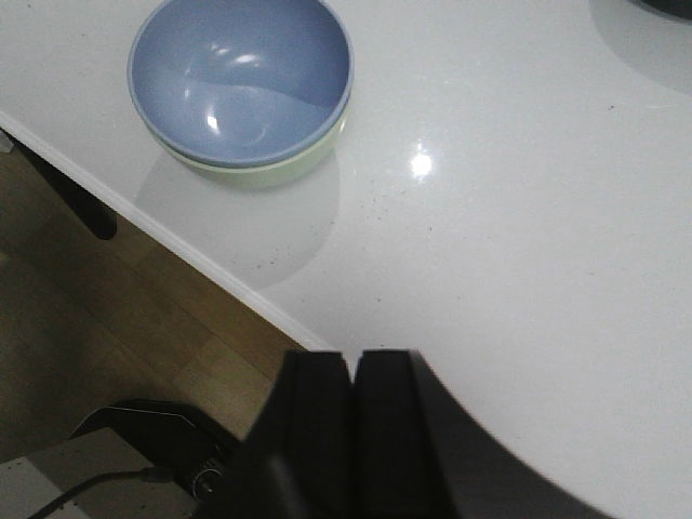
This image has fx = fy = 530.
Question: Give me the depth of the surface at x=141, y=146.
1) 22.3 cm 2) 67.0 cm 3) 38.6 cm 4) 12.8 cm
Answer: 3) 38.6 cm

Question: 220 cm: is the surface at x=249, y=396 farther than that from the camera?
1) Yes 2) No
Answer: 2) No

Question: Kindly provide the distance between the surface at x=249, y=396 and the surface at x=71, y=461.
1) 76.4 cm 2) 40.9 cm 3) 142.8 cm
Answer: 2) 40.9 cm

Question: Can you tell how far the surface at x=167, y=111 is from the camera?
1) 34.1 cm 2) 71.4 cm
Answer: 1) 34.1 cm

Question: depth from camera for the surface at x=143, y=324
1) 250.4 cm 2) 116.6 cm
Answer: 2) 116.6 cm

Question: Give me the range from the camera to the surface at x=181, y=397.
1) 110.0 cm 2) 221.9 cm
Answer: 1) 110.0 cm

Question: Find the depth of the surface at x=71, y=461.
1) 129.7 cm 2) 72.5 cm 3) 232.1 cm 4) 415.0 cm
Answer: 2) 72.5 cm

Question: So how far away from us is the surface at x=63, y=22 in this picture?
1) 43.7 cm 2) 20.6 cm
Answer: 1) 43.7 cm

